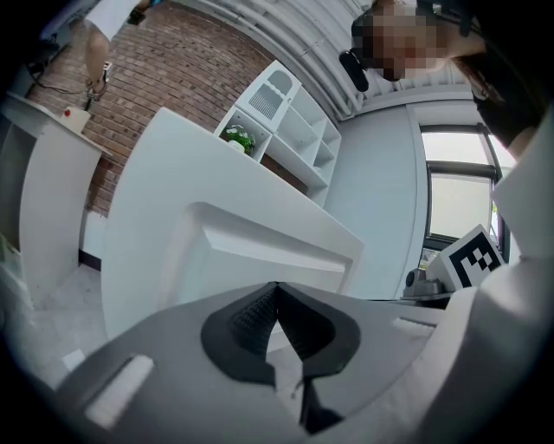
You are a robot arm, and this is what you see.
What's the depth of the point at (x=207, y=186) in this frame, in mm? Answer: 83 mm.
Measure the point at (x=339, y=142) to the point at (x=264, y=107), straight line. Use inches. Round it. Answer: 38 in.
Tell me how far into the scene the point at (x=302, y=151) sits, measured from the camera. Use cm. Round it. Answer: 113 cm.
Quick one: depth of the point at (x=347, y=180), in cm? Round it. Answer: 141 cm.
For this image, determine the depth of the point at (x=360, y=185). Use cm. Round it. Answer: 127 cm.
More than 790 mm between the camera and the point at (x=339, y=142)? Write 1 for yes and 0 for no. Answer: 1
